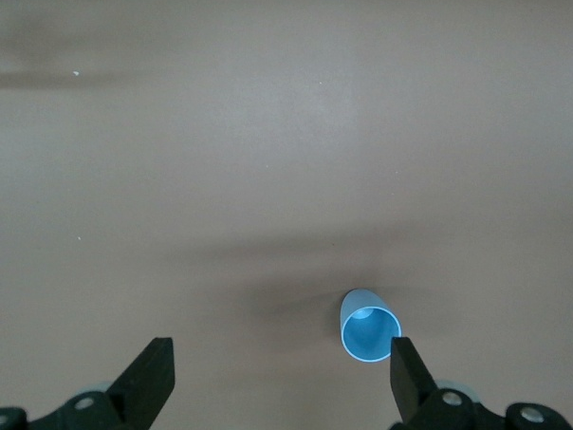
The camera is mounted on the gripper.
[request] How far is the fingertip position from the blue cup at column 368, row 327? [millimetres] Just the number.
[reply] 431
